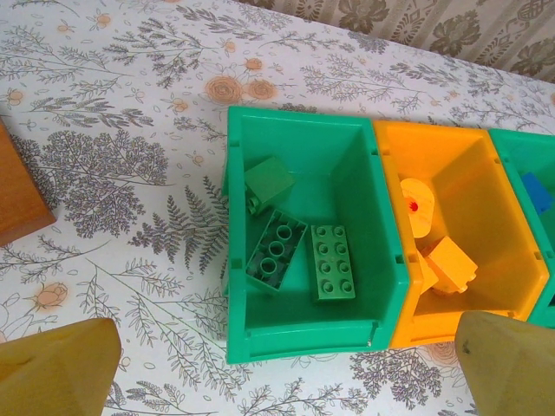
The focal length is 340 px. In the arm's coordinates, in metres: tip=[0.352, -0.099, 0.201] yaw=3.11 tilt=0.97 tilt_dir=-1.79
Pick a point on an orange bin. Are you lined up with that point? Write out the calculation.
Orange bin: pixel (477, 210)
Going straight down, the gripper lands at: (229, 366)
Offset right in the image ~ 0.219 m
Offset up in the image ~ 0.130 m
Image right, in the arm's axes = (cos(yaw), sin(yaw)) = (cos(3.11), sin(3.11)) = (-1.000, 0.032)
Image up, in the arm's axes = (-sin(yaw), cos(yaw)) = (-0.032, -1.000)
Move = offset right * image right + offset up * image up = 0.219 * (-1.000, 0.032) + 0.130 * (-0.032, -1.000) = (-0.223, -0.123) m
New position = tip + move = (0.352, -0.099) + (-0.223, -0.123) = (0.129, -0.222) m
Distance to move = sqrt((-0.223)**2 + (-0.123)**2) = 0.255 m
Lined up (within 0.02 m)? 0.255 >= 0.02, so no
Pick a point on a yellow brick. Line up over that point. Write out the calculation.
Yellow brick: pixel (453, 268)
Going straight down, the gripper lands at: (229, 366)
Offset right in the image ~ 0.188 m
Offset up in the image ~ 0.076 m
Image right, in the arm's axes = (cos(yaw), sin(yaw)) = (cos(3.11), sin(3.11)) = (-1.000, 0.032)
Image up, in the arm's axes = (-sin(yaw), cos(yaw)) = (-0.032, -1.000)
Move = offset right * image right + offset up * image up = 0.188 * (-1.000, 0.032) + 0.076 * (-0.032, -1.000) = (-0.190, -0.070) m
New position = tip + move = (0.352, -0.099) + (-0.190, -0.070) = (0.162, -0.169) m
Distance to move = sqrt((-0.190)**2 + (-0.070)**2) = 0.202 m
Lined up to begin with (within 0.02 m)? 0.202 >= 0.02, so no
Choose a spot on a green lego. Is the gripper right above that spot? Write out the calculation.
Green lego: pixel (332, 276)
Going straight down, the gripper lands at: (229, 366)
Offset right in the image ~ 0.081 m
Offset up in the image ~ 0.068 m
Image right, in the arm's axes = (cos(yaw), sin(yaw)) = (cos(3.11), sin(3.11)) = (-1.000, 0.032)
Image up, in the arm's axes = (-sin(yaw), cos(yaw)) = (-0.032, -1.000)
Move = offset right * image right + offset up * image up = 0.081 * (-1.000, 0.032) + 0.068 * (-0.032, -1.000) = (-0.083, -0.065) m
New position = tip + move = (0.352, -0.099) + (-0.083, -0.065) = (0.269, -0.164) m
Distance to move = sqrt((-0.083)**2 + (-0.065)**2) = 0.105 m
Lined up (within 0.02 m)? 0.105 >= 0.02, so no
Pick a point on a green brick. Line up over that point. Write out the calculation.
Green brick: pixel (284, 231)
Going straight down, the gripper lands at: (229, 366)
Offset right in the image ~ 0.041 m
Offset up in the image ~ 0.105 m
Image right, in the arm's axes = (cos(yaw), sin(yaw)) = (cos(3.11), sin(3.11)) = (-1.000, 0.032)
Image up, in the arm's axes = (-sin(yaw), cos(yaw)) = (-0.032, -1.000)
Move = offset right * image right + offset up * image up = 0.041 * (-1.000, 0.032) + 0.105 * (-0.032, -1.000) = (-0.044, -0.104) m
New position = tip + move = (0.352, -0.099) + (-0.044, -0.104) = (0.308, -0.203) m
Distance to move = sqrt((-0.044)**2 + (-0.104)**2) = 0.113 m
Lined up to begin with (within 0.02 m)? 0.113 >= 0.02, so no
